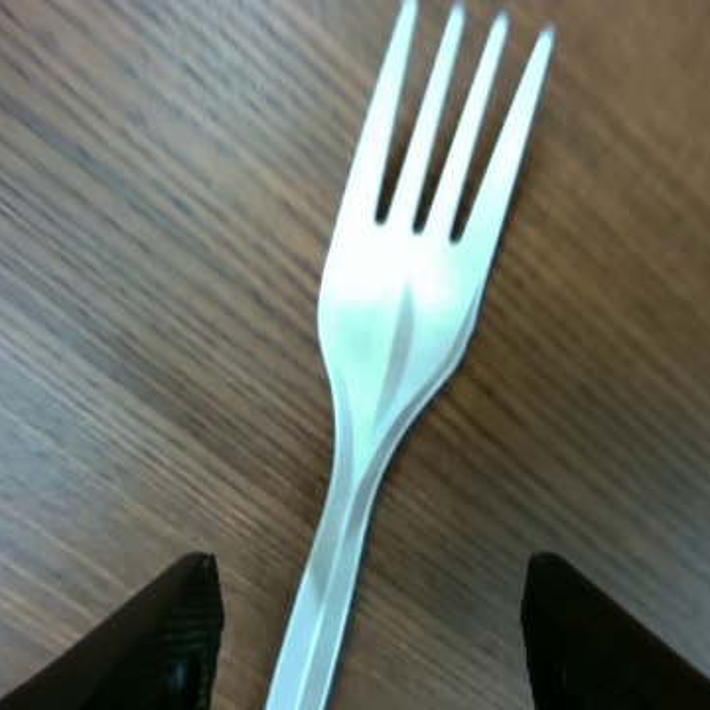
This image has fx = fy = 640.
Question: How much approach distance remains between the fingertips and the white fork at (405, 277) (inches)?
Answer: 1.2

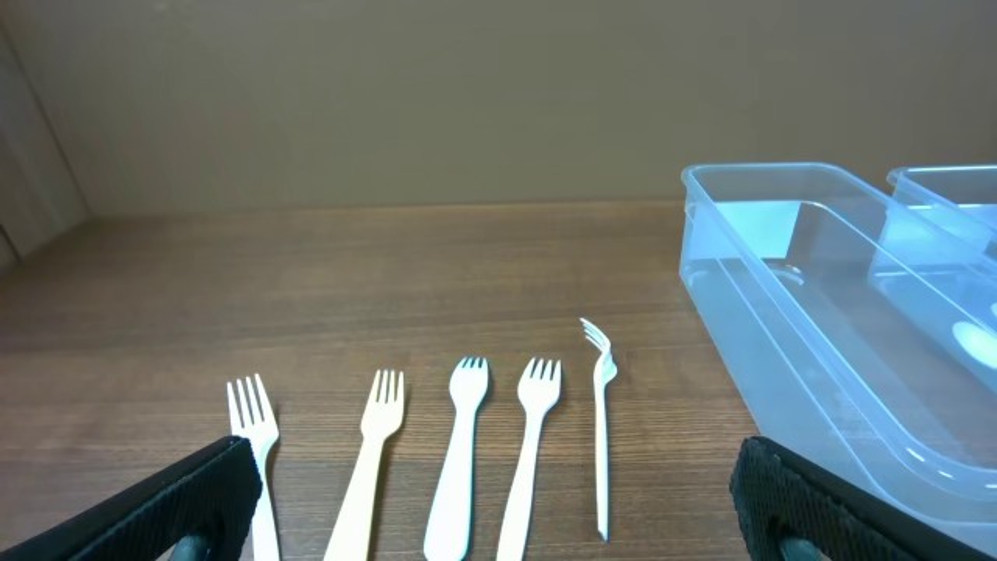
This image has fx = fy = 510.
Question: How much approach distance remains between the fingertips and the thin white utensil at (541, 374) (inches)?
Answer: 8.8

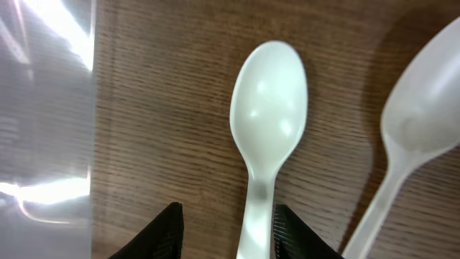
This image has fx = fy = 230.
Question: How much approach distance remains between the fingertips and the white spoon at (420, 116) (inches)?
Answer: 0.6

